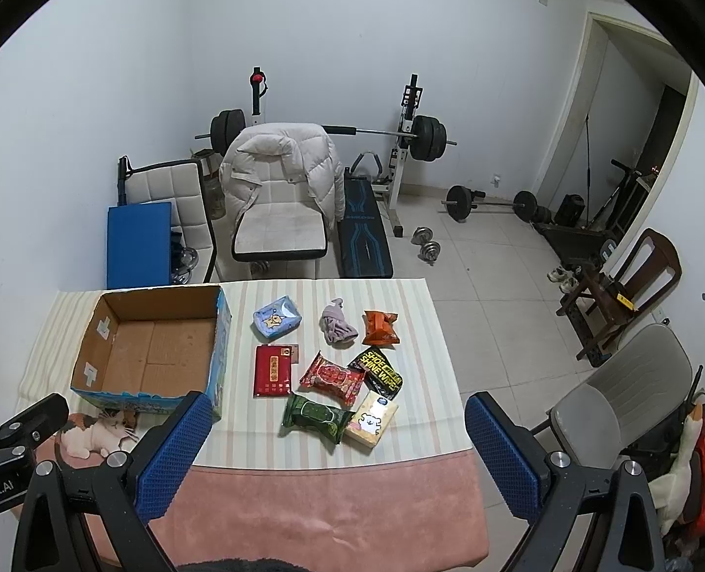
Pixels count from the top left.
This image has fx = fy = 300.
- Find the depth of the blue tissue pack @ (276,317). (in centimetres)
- 66.7 cm
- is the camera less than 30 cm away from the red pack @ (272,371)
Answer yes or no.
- No
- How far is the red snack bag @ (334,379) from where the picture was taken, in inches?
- 23.0 in
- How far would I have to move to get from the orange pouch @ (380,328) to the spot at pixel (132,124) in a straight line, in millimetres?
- 1431 mm
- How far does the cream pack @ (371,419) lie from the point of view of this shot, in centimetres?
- 52.1 cm
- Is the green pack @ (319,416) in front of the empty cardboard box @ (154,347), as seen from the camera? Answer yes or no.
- Yes
